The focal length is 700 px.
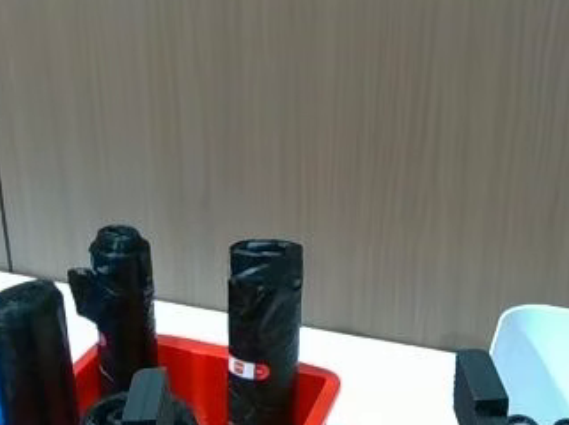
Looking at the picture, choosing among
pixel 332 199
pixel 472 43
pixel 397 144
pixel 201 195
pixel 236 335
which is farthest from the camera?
pixel 201 195

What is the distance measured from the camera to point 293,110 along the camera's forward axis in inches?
23.30

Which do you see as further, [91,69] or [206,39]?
[91,69]

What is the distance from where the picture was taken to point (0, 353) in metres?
0.368

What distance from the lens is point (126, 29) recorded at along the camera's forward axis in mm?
613

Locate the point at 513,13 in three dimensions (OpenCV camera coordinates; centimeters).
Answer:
(17.0, -14.9, 50.8)

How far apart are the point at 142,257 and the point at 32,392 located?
0.364 ft

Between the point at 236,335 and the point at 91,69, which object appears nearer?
the point at 236,335

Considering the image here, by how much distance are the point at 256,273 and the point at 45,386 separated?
0.130 m

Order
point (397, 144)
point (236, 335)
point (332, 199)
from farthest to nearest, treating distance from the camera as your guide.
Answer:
point (332, 199) → point (397, 144) → point (236, 335)

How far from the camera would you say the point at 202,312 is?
69.0cm

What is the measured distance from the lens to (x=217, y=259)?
0.672 meters

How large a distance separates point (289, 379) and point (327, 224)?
20.2 centimetres

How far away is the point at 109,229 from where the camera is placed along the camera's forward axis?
470 mm

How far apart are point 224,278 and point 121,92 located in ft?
0.656

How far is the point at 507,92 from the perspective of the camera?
20.88 inches

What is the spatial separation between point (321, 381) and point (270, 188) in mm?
209

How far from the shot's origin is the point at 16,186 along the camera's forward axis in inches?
28.14

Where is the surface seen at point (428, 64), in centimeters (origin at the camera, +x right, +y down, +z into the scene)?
(11.3, -11.7, 54.2)

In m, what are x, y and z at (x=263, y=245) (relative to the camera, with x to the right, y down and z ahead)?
(-0.013, 0.020, 0.438)

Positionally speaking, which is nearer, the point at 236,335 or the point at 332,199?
the point at 236,335

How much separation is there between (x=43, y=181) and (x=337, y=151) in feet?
1.009

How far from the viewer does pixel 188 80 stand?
0.613m
